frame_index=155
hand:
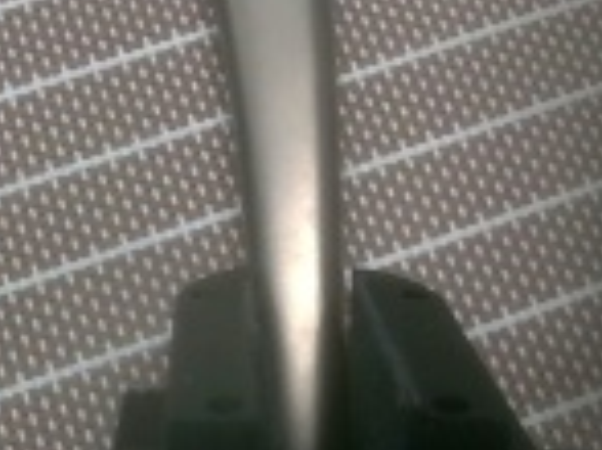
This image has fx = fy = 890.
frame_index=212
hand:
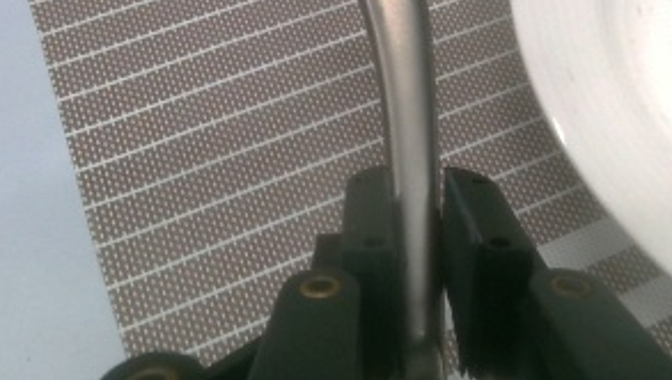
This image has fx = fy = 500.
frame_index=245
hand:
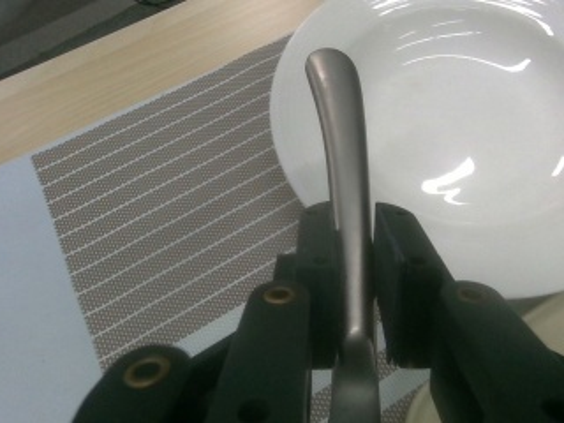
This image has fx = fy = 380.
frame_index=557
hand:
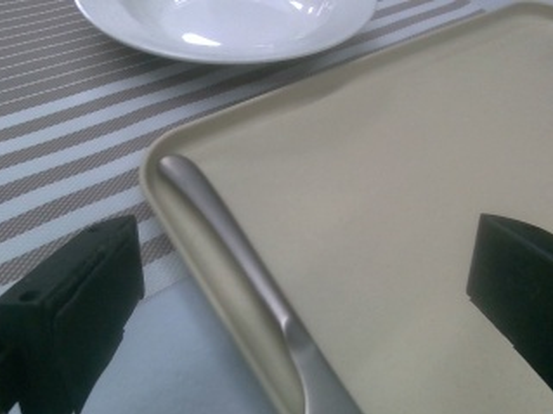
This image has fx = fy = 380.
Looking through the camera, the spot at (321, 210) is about 19.1 cm away.
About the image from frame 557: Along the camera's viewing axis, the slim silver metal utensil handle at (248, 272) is 16.8 cm out.
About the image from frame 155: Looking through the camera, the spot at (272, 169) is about 10.6 cm away.
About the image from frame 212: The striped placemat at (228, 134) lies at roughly 15.9 cm from the camera.
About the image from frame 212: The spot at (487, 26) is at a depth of 16.6 cm.
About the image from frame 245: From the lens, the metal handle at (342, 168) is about 10.1 cm away.
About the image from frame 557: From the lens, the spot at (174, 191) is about 18.8 cm away.
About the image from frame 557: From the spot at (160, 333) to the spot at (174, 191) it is 7.0 cm.
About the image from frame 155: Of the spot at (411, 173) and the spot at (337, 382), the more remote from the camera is the spot at (411, 173).
